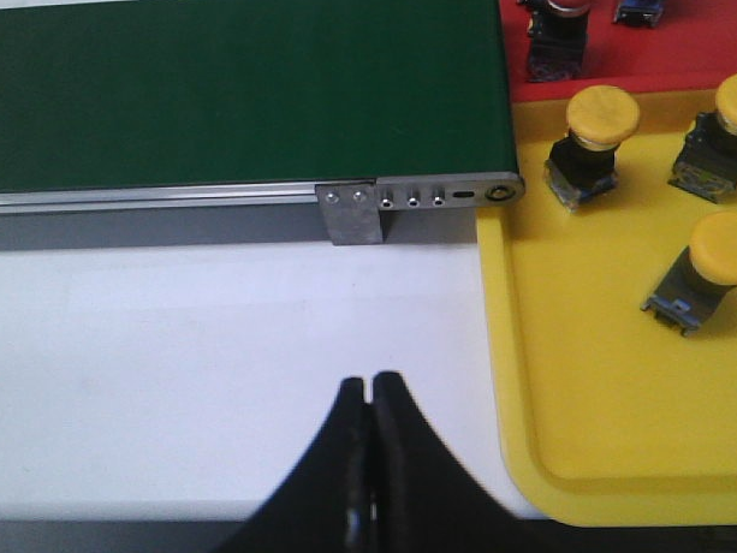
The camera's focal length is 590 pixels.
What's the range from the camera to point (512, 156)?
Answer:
0.317 metres
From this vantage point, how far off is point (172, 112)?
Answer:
0.355 metres
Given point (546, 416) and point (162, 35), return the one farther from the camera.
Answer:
point (162, 35)
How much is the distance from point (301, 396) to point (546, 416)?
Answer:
0.138 metres
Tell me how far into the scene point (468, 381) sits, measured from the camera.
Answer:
0.337 metres
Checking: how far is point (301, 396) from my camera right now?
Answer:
0.346 metres
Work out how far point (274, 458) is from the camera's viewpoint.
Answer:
0.332 metres
